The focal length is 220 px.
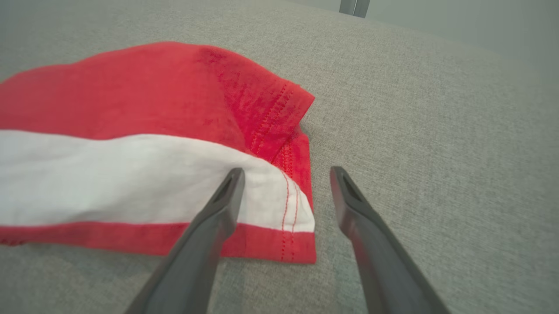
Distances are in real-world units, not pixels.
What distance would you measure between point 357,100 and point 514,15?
0.54 metres

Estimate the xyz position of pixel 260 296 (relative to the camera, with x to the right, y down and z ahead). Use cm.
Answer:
(-1.0, 7.1, 10.8)

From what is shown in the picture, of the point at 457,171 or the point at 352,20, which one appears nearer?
the point at 457,171

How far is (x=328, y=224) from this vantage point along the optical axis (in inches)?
4.92

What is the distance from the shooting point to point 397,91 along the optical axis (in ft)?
0.61

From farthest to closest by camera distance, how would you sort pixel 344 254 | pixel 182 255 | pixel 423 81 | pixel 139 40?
1. pixel 139 40
2. pixel 423 81
3. pixel 344 254
4. pixel 182 255

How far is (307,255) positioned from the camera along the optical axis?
0.374 feet

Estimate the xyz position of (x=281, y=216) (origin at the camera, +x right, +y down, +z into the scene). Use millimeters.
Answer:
(1, 32, 117)

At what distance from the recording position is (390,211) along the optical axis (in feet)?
0.42

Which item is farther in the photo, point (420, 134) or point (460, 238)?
point (420, 134)

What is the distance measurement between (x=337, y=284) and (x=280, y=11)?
31.8 centimetres

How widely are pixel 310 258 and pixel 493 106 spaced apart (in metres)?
0.21

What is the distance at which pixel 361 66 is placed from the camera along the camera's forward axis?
207 mm

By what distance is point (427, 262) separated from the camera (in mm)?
114

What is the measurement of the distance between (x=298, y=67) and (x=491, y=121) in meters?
0.17

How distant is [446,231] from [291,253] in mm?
91

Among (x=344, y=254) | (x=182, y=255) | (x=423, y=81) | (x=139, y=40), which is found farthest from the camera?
(x=139, y=40)

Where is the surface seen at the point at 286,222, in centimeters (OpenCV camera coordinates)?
(0.3, 3.6, 11.7)

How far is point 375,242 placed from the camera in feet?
0.23

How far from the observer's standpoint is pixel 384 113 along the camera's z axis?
17.1 cm

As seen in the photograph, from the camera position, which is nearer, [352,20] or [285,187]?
[285,187]

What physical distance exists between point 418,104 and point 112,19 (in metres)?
0.38

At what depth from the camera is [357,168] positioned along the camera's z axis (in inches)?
5.65
